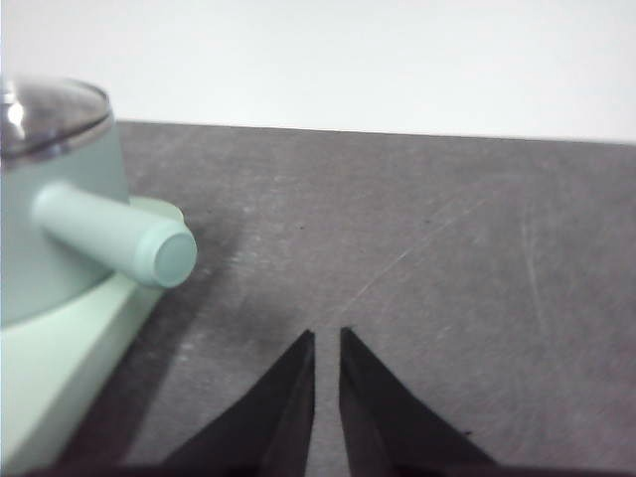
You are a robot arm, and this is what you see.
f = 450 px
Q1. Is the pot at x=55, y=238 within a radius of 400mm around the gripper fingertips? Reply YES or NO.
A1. YES

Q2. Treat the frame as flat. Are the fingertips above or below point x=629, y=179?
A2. below

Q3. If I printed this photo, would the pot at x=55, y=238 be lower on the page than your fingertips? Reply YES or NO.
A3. NO

